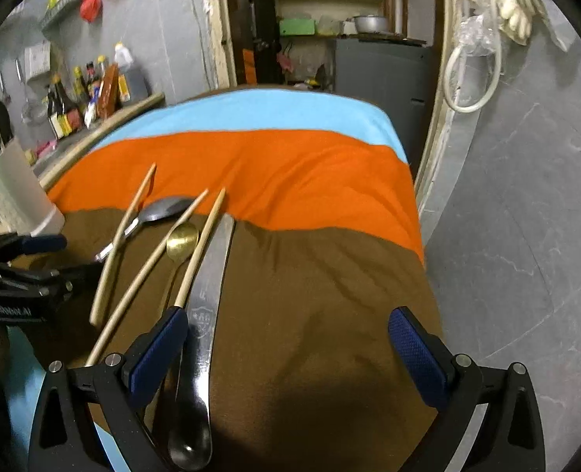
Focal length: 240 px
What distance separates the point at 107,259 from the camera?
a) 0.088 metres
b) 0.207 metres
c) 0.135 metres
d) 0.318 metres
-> c
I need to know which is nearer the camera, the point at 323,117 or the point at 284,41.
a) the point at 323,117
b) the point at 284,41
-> a
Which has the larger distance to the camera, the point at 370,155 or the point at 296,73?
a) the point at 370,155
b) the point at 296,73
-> b
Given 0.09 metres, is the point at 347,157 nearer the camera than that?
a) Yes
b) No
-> b
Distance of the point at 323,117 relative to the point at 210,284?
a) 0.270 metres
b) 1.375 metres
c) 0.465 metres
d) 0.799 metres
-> a
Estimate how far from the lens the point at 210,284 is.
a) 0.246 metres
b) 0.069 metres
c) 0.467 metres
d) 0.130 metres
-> d
